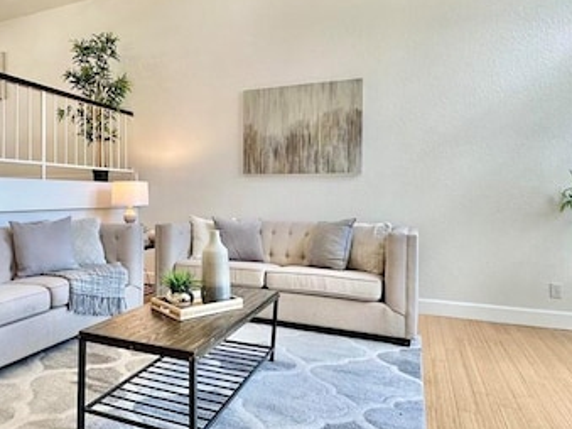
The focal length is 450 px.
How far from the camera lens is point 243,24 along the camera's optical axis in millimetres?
4764

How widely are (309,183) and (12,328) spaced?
3039 mm

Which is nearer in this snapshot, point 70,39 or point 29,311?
point 29,311

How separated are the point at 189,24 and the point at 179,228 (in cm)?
246

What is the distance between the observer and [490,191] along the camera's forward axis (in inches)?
167

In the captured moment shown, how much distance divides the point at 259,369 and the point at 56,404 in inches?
45.7

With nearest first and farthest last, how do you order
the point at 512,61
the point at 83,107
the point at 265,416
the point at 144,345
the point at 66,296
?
1. the point at 144,345
2. the point at 265,416
3. the point at 66,296
4. the point at 512,61
5. the point at 83,107

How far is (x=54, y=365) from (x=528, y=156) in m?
3.95

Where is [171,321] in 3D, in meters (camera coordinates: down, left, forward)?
(0.51, 0.56, 2.11)

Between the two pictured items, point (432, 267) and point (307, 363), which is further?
point (432, 267)

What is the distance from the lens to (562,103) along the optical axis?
409 centimetres

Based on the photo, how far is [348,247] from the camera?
3.85 m

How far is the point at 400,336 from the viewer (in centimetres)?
346

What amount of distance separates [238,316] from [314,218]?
98.1 inches

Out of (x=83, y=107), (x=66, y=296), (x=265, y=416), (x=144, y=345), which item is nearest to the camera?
(x=144, y=345)

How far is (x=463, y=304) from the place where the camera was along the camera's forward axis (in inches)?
171

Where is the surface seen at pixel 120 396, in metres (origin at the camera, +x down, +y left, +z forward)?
(0.92, 0.85, 2.22)

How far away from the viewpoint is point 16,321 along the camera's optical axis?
7.87ft

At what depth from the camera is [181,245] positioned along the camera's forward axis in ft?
13.4

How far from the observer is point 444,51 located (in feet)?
14.0

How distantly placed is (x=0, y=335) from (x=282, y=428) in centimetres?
158

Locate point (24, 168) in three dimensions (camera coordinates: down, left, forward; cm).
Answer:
(-68, 388, 606)

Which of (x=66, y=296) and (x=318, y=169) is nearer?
(x=66, y=296)
